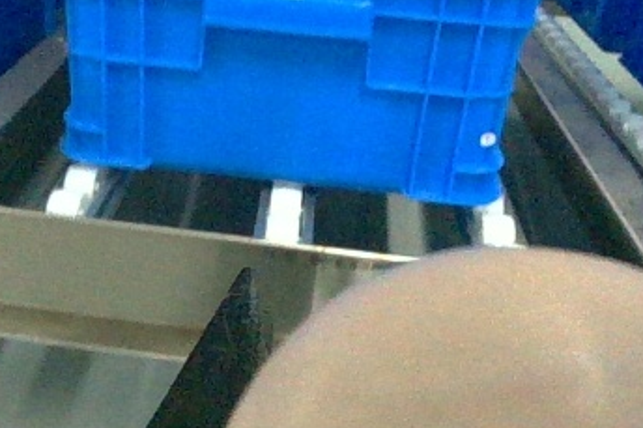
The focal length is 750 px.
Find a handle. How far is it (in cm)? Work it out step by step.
Pixel: (240, 6)
Edges: (206, 4), (372, 18)
Size in pixels = √((372 − 206)² + (18 − 4)²) = 167 px
Physical size ≈ 10.3 cm
Depth = focal length × physical size ÷ size in pixels = 750 × 10.3 ÷ 167 = 46.3 cm
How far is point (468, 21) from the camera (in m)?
0.470
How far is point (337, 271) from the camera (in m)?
0.441
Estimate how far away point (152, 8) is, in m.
0.488
